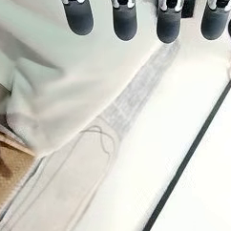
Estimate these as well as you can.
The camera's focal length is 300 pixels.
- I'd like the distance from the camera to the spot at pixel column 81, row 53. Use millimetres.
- 433 millimetres
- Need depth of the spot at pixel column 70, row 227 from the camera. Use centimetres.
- 134.1 centimetres
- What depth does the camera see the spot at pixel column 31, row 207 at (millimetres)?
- 1087 millimetres
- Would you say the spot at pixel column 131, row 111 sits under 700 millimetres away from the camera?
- no
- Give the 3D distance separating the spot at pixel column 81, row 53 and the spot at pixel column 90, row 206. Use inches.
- 42.8 inches
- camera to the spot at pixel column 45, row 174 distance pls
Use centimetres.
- 106.8 centimetres
